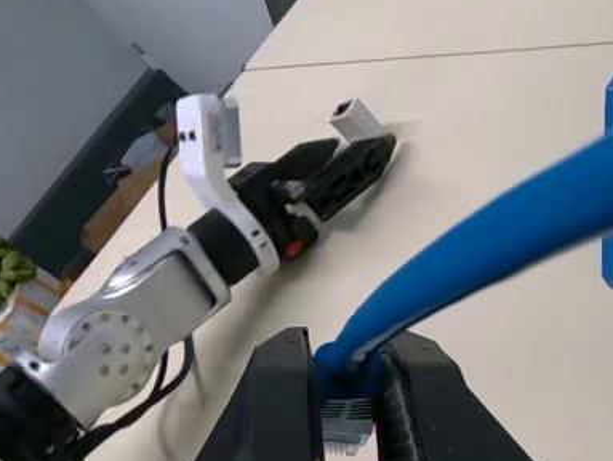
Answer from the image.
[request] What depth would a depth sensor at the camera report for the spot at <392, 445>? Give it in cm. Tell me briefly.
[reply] Maybe 7.4 cm.
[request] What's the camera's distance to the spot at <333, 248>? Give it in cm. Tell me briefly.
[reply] Approximately 39.8 cm.
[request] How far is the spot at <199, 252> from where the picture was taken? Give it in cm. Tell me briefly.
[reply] Roughly 36.1 cm from the viewpoint.
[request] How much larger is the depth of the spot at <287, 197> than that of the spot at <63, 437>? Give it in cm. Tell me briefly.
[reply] Roughly 6.3 cm.
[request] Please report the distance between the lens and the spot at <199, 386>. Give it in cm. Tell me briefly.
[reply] Approximately 40.9 cm.
